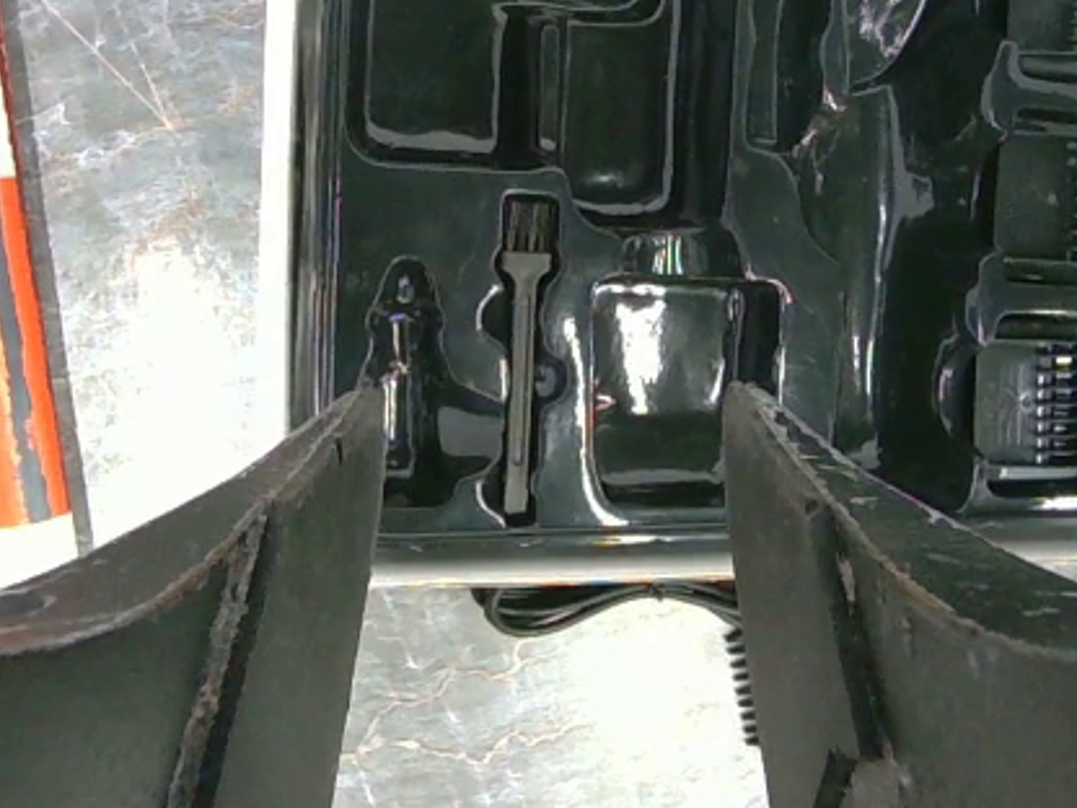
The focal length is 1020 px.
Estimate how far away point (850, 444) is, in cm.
27.9
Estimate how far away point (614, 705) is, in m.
0.33
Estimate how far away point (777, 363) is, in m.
0.27
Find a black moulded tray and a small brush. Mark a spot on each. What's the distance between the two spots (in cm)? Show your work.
Black moulded tray: pixel (850, 94), depth ≈ 27.5 cm
Small brush: pixel (529, 218), depth ≈ 25.4 cm
Difference across the image ≈ 9.3 cm
Depth difference = 27.5 - 25.4 = 2.1 cm
Straight-line distance = √(difference across the image² + depth difference²) = √(9.3² + 2.1²) = 9.5 cm
